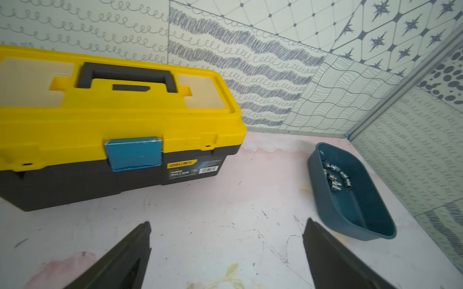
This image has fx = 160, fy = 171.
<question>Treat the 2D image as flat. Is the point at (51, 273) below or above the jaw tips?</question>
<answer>below</answer>
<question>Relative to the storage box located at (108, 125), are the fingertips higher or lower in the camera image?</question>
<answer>lower</answer>
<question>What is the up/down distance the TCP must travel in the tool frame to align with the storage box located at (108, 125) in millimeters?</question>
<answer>up: 14 mm</answer>
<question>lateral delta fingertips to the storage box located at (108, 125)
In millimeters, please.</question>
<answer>left: 144 mm</answer>
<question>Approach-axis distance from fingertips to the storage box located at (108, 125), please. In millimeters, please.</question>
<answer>121 mm</answer>
